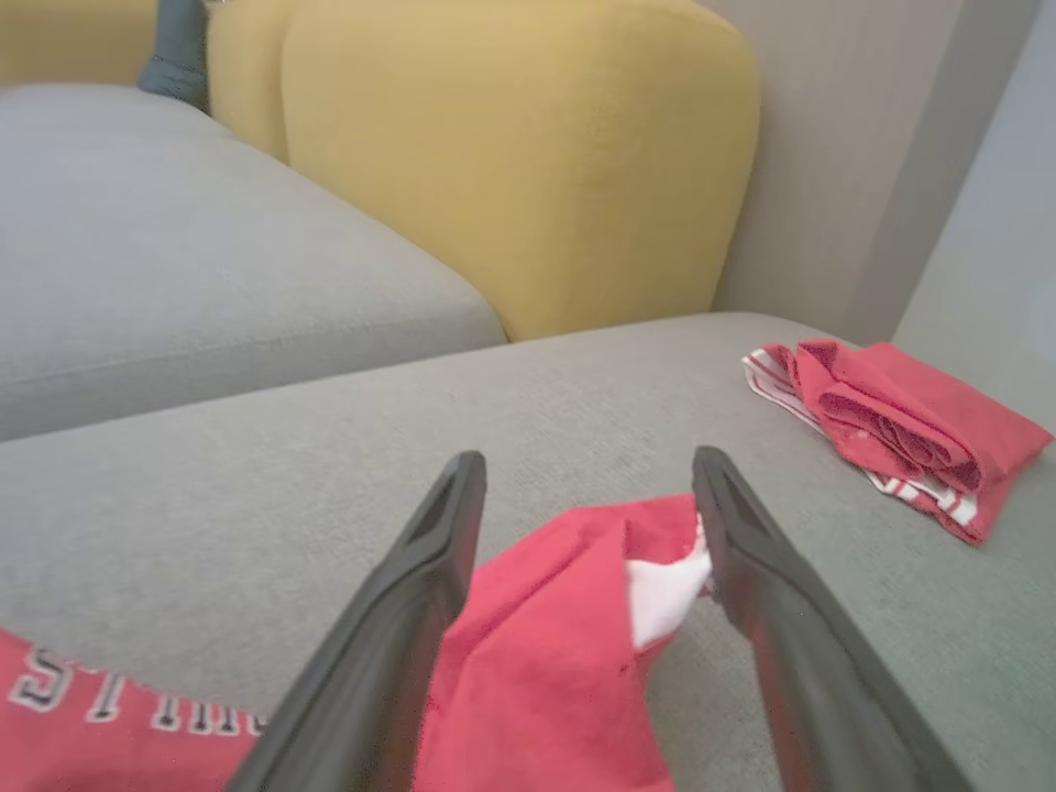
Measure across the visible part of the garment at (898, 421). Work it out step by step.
True size: about 19.1 cm
Edge pixels: (769, 344), (1010, 488)
Apparent size = sqrt((1010 - 769)^2 + (488 - 344)^2) = 281 px
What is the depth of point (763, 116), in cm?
72.4
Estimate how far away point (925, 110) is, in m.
0.588
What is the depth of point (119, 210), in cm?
61.0
